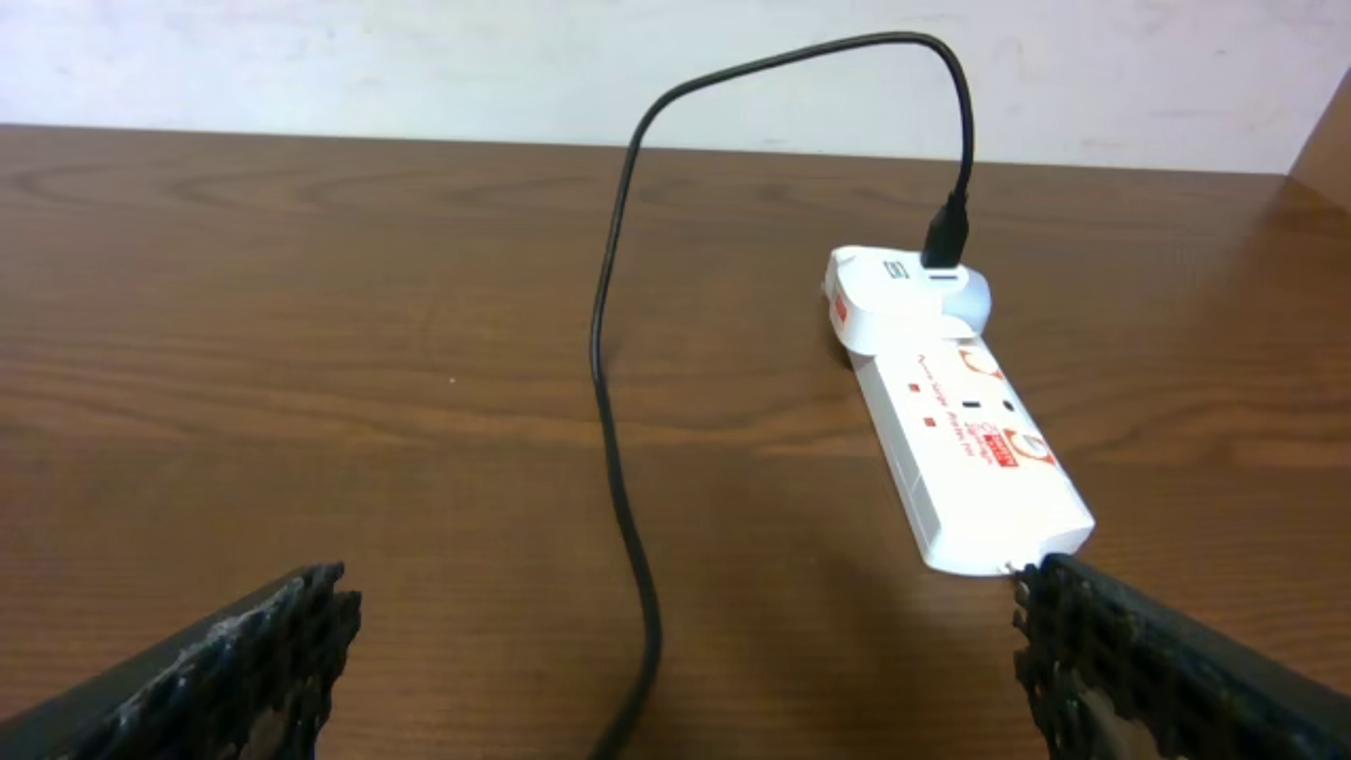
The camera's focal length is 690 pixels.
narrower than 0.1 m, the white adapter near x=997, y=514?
Yes

